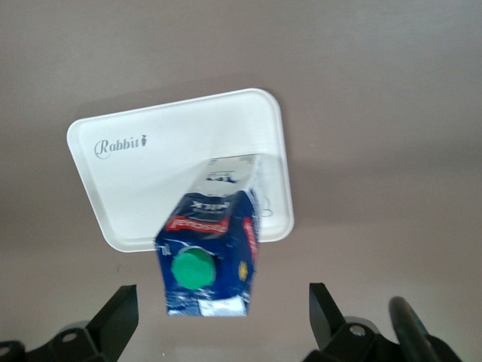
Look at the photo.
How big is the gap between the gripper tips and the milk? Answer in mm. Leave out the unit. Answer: 60
